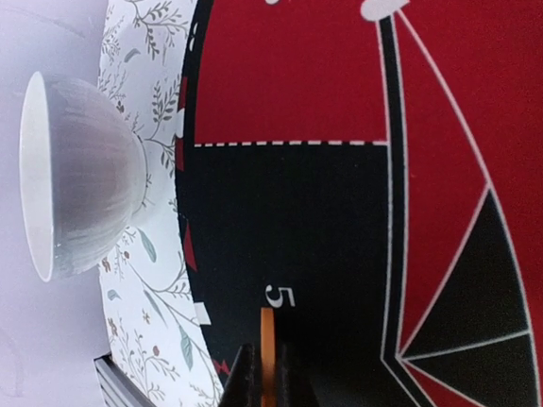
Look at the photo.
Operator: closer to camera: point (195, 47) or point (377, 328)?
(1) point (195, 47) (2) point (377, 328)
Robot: 2
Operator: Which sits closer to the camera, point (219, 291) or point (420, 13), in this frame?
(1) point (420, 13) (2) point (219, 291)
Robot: 1
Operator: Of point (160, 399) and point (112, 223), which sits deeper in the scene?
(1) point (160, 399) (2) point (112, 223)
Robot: 1
